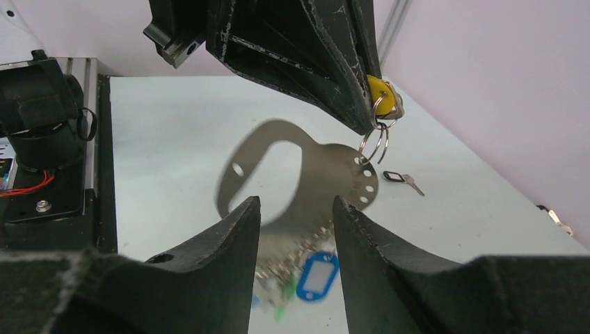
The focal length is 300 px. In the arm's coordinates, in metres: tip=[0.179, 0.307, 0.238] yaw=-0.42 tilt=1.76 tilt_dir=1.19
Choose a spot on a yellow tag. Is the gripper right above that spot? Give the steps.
Yellow tag: pixel (378, 86)
Going straight down, the gripper lands: below the image
Error right in the image ~ 0.026 m
Error up in the image ~ 0.025 m
Image right, in the arm's axes = (cos(yaw), sin(yaw)) = (cos(-0.42), sin(-0.42)) = (0.913, -0.408)
Image up, in the arm's axes = (-sin(yaw), cos(yaw)) = (0.408, 0.913)
Move = error right * image right + error up * image up = 0.026 * (0.913, -0.408) + 0.025 * (0.408, 0.913) = (0.034, 0.012) m
Target = tip + move = (0.179, 0.307) + (0.034, 0.012) = (0.213, 0.319) m
Distance to move = sqrt(0.034**2 + 0.012**2) = 0.036 m
Lined up (within 0.02 m)? 0.036 >= 0.02, so no
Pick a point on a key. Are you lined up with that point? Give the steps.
Key: pixel (408, 180)
Going straight down, the gripper lands: below the image
Error right in the image ~ 0.249 m
Error up in the image ~ 0.301 m
Image right, in the arm's axes = (cos(yaw), sin(yaw)) = (cos(-0.42), sin(-0.42)) = (0.913, -0.408)
Image up, in the arm's axes = (-sin(yaw), cos(yaw)) = (0.408, 0.913)
Move = error right * image right + error up * image up = 0.249 * (0.913, -0.408) + 0.301 * (0.408, 0.913) = (0.350, 0.173) m
Target = tip + move = (0.179, 0.307) + (0.350, 0.173) = (0.529, 0.480) m
Distance to move = sqrt(0.350**2 + 0.173**2) = 0.390 m
Lined up (within 0.02 m)? 0.390 >= 0.02, so no
